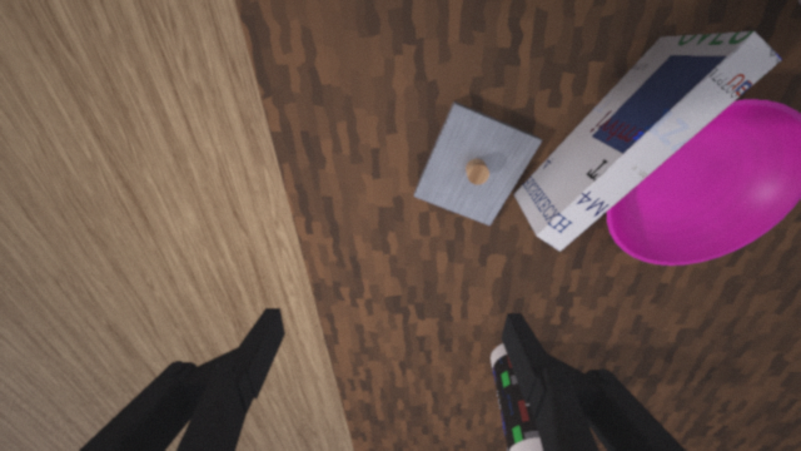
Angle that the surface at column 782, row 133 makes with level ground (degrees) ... 54 degrees
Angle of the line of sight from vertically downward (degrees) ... 30 degrees
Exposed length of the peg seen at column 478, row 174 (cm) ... 1.5 cm
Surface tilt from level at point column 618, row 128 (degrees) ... 90 degrees
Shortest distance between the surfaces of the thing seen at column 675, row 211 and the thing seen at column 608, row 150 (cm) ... 0.9 cm
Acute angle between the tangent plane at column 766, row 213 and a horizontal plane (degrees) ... 59 degrees
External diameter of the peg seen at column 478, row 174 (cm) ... 1.6 cm
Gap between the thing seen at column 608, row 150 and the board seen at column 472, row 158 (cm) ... 0.9 cm
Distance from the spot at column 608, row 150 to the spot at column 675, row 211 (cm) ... 12.8 cm
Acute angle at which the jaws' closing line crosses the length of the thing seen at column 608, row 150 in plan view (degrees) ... 59 degrees
